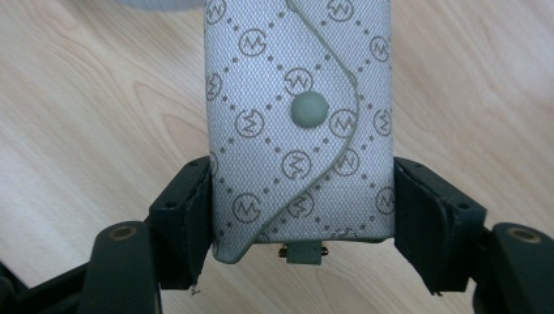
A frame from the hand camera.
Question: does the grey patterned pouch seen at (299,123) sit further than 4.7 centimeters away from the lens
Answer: yes

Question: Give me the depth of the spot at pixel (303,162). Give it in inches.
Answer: Close to 3.2 inches.

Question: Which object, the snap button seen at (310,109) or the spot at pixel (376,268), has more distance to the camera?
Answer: The spot at pixel (376,268) is farther.

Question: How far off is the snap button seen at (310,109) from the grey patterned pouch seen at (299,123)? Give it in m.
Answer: 0.005 meters or so.

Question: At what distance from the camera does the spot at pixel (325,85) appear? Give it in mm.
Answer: The camera is 81 millimeters from the spot at pixel (325,85).

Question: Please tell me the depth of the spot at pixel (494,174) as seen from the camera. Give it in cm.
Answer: The depth is 21.6 centimeters.

